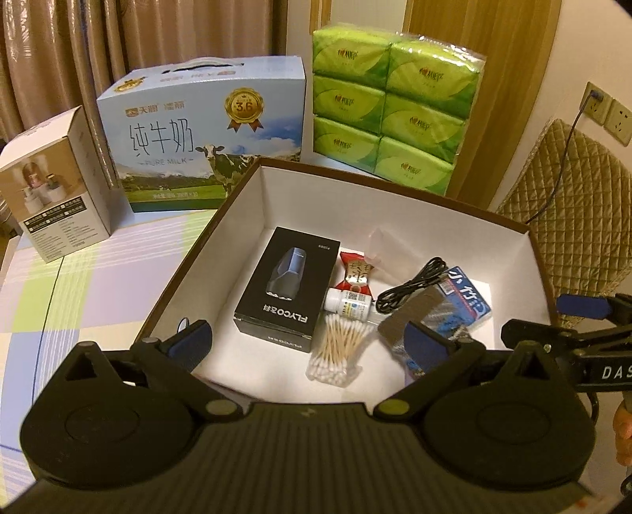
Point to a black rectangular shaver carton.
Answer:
(287,286)

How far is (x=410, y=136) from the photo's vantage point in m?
0.422

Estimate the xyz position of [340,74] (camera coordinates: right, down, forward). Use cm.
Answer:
(5.0, -28.0, 40.5)

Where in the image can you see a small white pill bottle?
(347, 304)

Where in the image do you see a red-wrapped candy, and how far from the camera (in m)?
[356, 273], 0.335 m

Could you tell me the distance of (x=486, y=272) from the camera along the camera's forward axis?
0.349 meters

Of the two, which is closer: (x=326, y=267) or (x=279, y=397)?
(x=279, y=397)

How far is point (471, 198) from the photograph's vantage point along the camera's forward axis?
79.9 cm

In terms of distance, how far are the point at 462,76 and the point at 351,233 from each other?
0.267 metres

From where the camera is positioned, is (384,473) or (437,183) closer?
(384,473)

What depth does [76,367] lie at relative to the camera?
64mm

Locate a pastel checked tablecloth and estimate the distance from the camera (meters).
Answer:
(91, 253), 0.356 meters

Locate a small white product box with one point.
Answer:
(55, 186)

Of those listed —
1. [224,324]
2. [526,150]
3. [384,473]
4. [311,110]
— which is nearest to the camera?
[384,473]

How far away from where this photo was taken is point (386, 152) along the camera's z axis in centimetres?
46.6

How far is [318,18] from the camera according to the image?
2.006 ft

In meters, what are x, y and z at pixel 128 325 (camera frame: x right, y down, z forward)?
(-0.214, 0.087, 0.296)

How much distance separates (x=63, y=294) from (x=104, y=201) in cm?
16.7

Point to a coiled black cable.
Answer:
(410, 285)

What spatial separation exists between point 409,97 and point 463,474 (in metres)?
0.447

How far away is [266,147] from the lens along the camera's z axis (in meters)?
0.359

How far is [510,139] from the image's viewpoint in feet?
2.161

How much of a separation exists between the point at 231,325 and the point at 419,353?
237 millimetres
